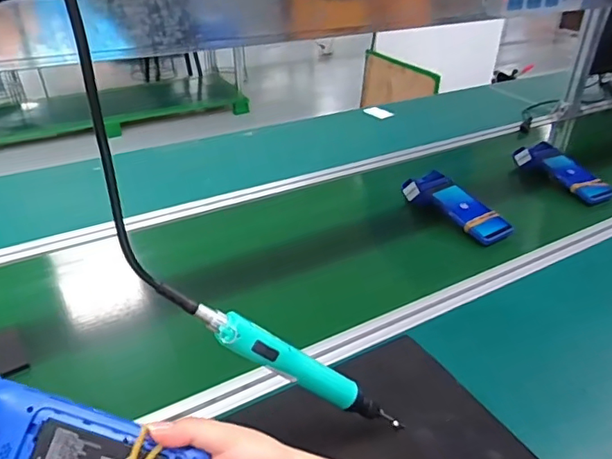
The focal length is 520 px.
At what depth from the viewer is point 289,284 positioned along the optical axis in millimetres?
1480

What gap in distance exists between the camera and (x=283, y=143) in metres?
1.532

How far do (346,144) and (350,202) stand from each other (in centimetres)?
19.0

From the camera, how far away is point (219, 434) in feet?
1.253

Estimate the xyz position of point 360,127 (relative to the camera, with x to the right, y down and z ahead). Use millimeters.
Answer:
(155, -287, 1472)

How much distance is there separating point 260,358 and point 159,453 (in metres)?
0.126

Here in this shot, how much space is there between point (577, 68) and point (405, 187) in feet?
2.330

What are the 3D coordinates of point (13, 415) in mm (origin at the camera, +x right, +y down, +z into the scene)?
(-203, 130, 371)

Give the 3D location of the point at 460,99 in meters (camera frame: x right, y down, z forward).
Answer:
(0.413, -0.345, 1.377)

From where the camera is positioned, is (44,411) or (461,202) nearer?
(44,411)

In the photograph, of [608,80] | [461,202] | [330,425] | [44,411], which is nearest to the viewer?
[44,411]

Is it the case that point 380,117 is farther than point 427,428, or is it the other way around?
point 380,117

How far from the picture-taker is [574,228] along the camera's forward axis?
4.327 ft

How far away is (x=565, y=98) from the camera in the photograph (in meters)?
1.410

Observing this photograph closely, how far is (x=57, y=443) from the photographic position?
14.56 inches

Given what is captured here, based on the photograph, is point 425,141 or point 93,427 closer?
point 93,427

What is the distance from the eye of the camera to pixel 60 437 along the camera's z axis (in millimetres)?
371

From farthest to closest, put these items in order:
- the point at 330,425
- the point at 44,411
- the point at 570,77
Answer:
the point at 570,77 → the point at 330,425 → the point at 44,411

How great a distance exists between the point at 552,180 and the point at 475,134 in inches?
12.05

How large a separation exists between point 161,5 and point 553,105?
1.257 metres

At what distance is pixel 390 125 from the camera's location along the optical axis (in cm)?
145.7

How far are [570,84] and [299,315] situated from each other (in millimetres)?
995

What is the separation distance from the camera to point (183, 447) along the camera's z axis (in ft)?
1.227
